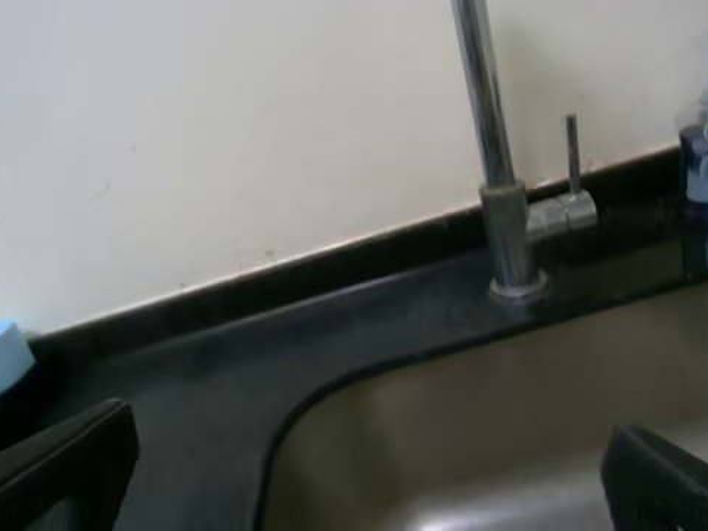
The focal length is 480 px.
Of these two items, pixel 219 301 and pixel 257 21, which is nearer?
pixel 257 21

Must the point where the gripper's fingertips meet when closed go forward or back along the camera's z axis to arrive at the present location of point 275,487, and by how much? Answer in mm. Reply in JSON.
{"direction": "forward", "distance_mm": 217}

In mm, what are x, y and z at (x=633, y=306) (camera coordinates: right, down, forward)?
(219, 32, 368)

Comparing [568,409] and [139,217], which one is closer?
[568,409]

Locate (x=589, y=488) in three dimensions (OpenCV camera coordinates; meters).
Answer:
(0.194, 0.184, 0.386)

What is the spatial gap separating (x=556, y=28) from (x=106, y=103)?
407 mm

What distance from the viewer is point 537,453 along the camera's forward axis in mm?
405

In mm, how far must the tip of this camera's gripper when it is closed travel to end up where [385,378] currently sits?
286

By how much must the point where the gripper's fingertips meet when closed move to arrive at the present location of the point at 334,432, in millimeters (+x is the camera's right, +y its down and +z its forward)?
(-19, 97, 271)

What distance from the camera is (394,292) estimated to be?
0.472m

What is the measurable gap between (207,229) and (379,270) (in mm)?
178

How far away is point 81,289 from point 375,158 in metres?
0.332

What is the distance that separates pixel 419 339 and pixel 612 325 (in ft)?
0.500

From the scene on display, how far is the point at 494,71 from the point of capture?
35.2cm

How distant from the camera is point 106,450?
88 millimetres

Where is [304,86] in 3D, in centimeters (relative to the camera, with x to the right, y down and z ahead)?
(-4.4, -16.0, 43.5)

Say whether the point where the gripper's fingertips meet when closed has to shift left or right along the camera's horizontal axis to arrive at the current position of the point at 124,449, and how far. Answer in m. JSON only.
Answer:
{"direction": "left", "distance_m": 0.048}

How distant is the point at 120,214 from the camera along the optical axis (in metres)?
0.477

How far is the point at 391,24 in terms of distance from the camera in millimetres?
418

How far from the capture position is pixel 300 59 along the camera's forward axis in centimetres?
42.6

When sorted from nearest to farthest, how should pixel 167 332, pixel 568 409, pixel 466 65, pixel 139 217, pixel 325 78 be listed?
pixel 466 65 < pixel 568 409 < pixel 325 78 < pixel 139 217 < pixel 167 332

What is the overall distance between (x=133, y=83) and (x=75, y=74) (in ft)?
0.159

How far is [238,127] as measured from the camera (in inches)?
17.62

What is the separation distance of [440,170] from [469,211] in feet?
0.169

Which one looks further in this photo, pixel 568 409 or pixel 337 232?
pixel 337 232

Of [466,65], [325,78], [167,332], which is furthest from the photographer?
[167,332]

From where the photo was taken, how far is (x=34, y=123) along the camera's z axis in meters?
0.439
